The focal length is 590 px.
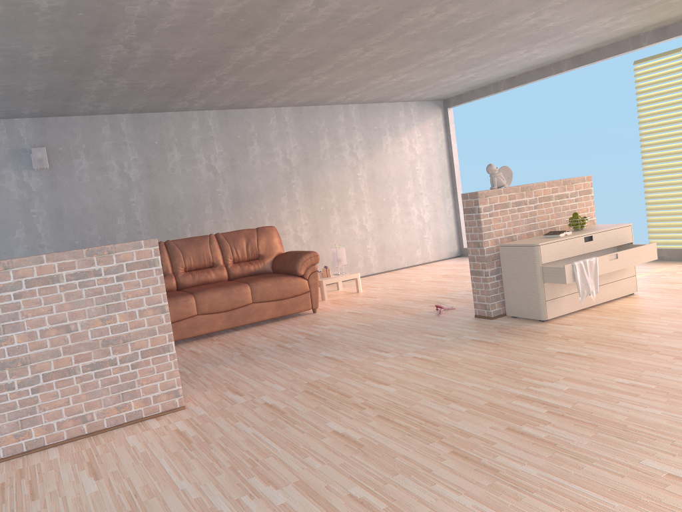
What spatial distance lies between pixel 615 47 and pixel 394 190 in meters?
3.43

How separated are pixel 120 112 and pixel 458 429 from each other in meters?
5.61

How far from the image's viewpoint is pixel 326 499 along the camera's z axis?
228cm

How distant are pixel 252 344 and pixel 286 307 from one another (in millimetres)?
937

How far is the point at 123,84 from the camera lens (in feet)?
18.0

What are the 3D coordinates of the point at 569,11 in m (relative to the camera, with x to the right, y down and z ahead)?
(1.95, -2.09, 5.04)

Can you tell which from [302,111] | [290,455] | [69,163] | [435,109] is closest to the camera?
[290,455]

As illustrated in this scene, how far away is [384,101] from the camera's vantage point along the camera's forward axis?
851cm

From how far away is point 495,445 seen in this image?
2554 mm

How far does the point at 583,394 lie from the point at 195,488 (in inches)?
76.0

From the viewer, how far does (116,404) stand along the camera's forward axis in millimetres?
3427

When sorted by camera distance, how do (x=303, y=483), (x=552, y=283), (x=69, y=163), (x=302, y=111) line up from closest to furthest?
(x=303, y=483), (x=552, y=283), (x=69, y=163), (x=302, y=111)

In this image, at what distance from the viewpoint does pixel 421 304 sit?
5.93 meters

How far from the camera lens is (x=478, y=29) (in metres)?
5.23

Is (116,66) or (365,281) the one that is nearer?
(116,66)

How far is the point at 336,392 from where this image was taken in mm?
3552

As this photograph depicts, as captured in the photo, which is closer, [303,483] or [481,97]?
[303,483]

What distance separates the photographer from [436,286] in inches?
272

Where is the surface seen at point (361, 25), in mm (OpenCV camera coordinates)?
(160, -1810, 4645)

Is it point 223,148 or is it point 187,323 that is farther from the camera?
point 223,148

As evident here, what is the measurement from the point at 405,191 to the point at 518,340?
500 cm

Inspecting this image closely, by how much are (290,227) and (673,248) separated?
458 cm

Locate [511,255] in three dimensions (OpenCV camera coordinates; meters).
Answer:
(1.36, 0.00, 4.71)
